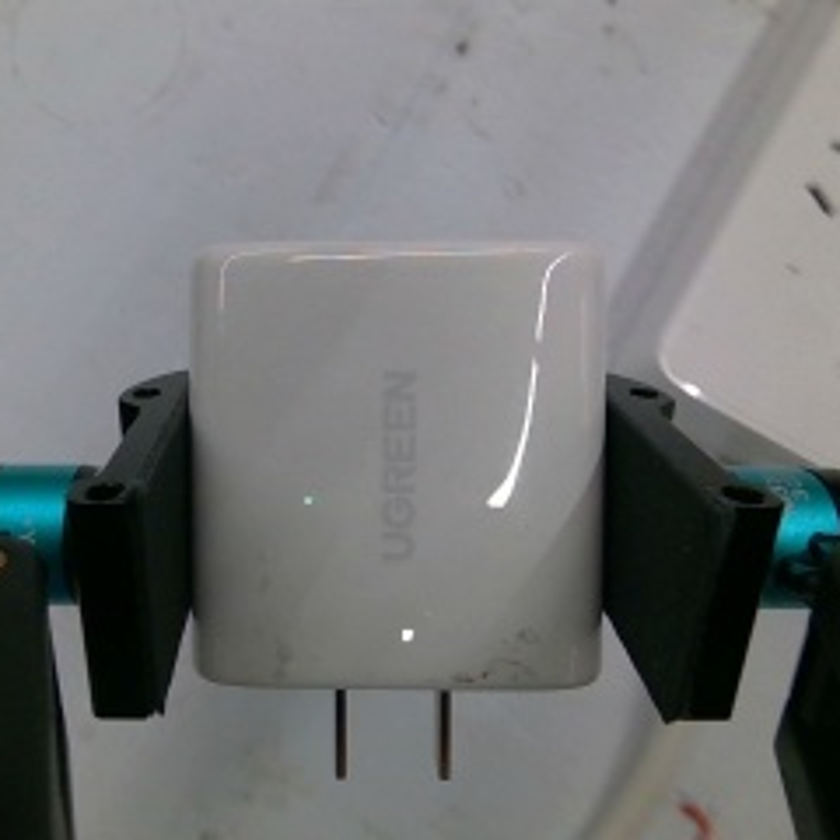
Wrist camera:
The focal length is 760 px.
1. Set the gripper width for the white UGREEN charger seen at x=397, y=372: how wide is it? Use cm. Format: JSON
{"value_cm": 5}
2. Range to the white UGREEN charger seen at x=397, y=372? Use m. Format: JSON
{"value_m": 0.09}
